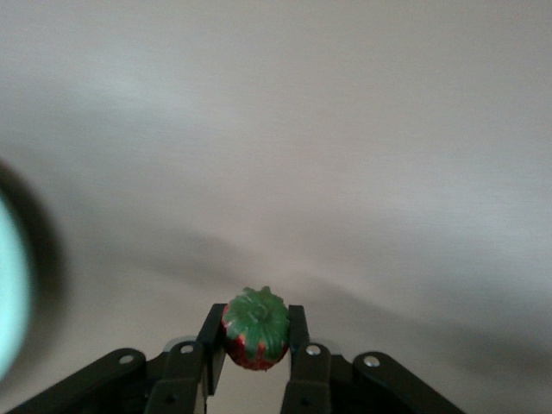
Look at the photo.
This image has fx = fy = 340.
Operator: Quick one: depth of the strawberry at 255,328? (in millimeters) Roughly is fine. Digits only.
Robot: 131
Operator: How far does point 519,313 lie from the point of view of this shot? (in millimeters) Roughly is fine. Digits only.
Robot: 220
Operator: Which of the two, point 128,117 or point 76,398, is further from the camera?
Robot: point 128,117
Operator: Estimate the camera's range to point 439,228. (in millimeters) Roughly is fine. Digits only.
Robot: 217
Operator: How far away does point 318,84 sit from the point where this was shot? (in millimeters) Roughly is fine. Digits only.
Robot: 212
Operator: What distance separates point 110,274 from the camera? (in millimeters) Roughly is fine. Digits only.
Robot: 229
